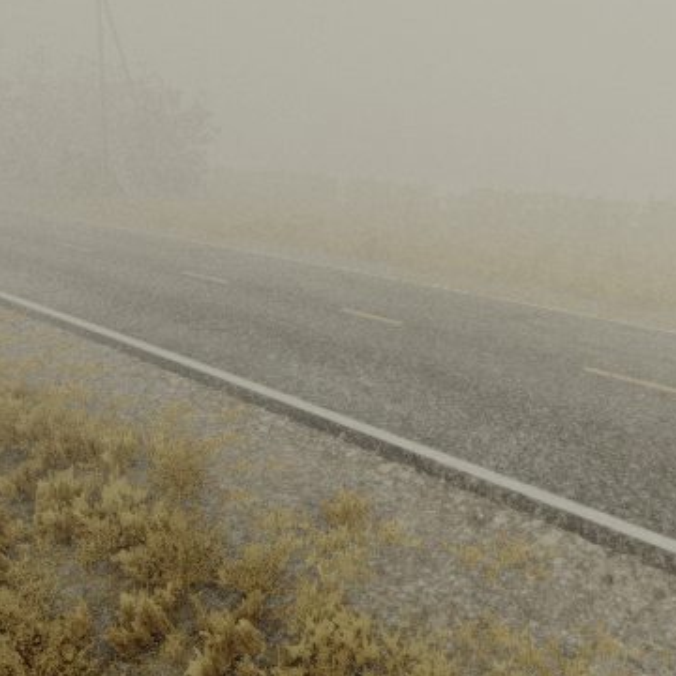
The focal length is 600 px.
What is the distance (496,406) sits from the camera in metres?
7.86

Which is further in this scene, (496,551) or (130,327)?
(130,327)

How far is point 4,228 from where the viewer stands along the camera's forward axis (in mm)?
21535

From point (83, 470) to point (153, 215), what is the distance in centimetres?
2272

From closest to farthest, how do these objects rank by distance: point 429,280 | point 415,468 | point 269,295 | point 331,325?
point 415,468
point 331,325
point 269,295
point 429,280

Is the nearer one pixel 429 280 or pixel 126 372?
pixel 126 372

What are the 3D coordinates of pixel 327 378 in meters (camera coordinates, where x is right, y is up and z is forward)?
(-0.12, -0.60, 8.88)

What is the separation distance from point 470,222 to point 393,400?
1853 cm

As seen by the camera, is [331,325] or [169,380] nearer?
[169,380]

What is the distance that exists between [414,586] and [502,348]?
18.9 ft

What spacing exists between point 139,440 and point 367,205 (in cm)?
2615

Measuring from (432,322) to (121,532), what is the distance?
7.16 meters

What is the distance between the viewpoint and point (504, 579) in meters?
5.06

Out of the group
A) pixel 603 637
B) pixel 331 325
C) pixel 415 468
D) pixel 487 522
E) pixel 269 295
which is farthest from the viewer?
pixel 269 295

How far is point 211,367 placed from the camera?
9438 mm

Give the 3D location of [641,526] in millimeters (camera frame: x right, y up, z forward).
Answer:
(2892, -1794, 5457)

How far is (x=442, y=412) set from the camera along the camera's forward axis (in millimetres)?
7757

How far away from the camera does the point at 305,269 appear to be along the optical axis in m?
16.2

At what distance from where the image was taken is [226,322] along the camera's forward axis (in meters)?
11.4

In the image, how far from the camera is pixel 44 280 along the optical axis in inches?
571

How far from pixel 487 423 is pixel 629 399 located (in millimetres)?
2239

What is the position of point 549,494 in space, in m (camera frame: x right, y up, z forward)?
(2.19, -1.61, 5.99)

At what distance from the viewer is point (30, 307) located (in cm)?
1264
